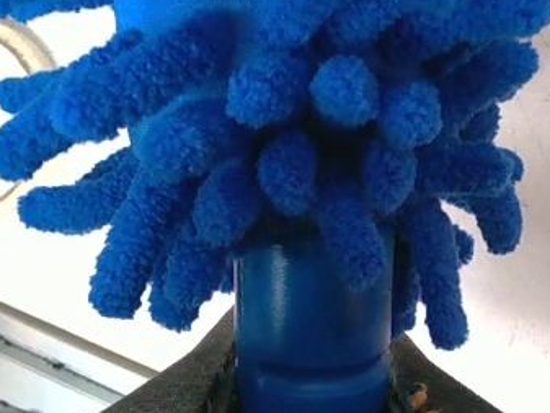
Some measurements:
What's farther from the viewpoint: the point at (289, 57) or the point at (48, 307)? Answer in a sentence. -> The point at (48, 307) lies farther out.
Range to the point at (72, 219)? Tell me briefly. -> 8.7 centimetres from the camera.
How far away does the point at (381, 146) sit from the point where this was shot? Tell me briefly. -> Around 8.0 centimetres.
